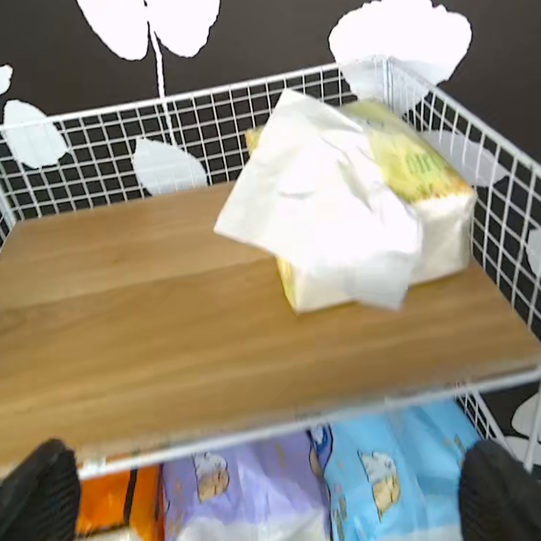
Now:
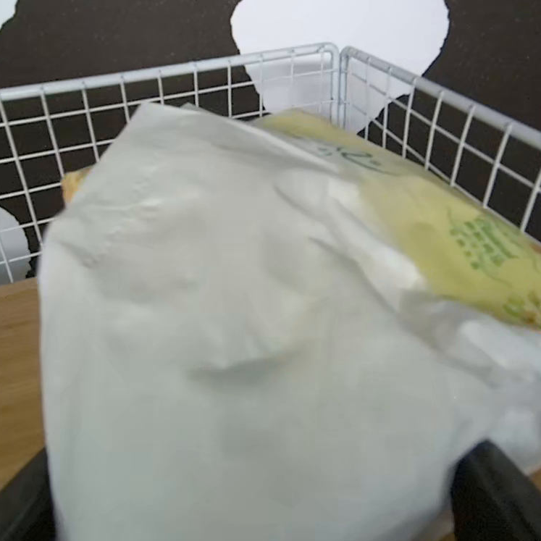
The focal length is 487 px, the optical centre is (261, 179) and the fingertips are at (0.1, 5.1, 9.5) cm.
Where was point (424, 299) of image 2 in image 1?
[377, 184]
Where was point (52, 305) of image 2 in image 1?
[241, 182]
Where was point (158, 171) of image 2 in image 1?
[285, 128]
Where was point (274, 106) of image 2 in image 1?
[359, 92]
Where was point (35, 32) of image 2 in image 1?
[216, 52]
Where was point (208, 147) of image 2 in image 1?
[303, 117]
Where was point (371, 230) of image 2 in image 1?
[368, 156]
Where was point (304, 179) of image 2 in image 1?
[339, 133]
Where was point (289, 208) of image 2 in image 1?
[328, 146]
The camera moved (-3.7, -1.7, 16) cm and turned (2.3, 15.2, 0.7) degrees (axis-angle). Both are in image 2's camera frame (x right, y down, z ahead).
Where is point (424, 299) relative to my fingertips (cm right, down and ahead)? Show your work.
Same point in image 1: (377, 184)
Lens distortion: small
Without the rotation = (377, 184) rotated by (-2.3, -15.2, -0.7) degrees = (246, 203)
Parallax in x = 246 - 424 = -178 px
Pixels from centre = 246 - 261 = -15 px
Depth = (focal length * move right - pixels from centre * move ahead) / parallax = (487 * (-3.7) - (-15) * 16) / (-178) = (-1801.9 - (-240)) / (-178) = -1561.9 / (-178) = 8.8 cm
Right of the camera ~ 2.9 cm
Down from the camera ~ 2.0 cm
Offset = (right, down, depth) - fingertips = (2.9, 2.0, 8.8) - (0.1, 5.1, 9.5) = (2.8, -3.1, -0.7) cm
Would the fingertips close on that exact spot? no
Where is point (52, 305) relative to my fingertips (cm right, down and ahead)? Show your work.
Same point in image 1: (241, 182)
Lens distortion: small, but non-square pixels can throw off triangulation
Depth by eye ~ 8.9 cm
Right of the camera = (x - centre x) * depth / focal length = (52 - 261) * 8.9 / 487 = -3.8 cm
Down from the camera = (y - centre y) * depth / focal length = (305 - 179) * 8.9 / 487 = 2.3 cm
Offset = (right, down, depth) - fingertips = (-3.8, 2.3, 8.9) - (0.1, 5.1, 9.5) = (-3.9, -2.8, -0.6) cm
Would the fingertips close on that exact spot? no
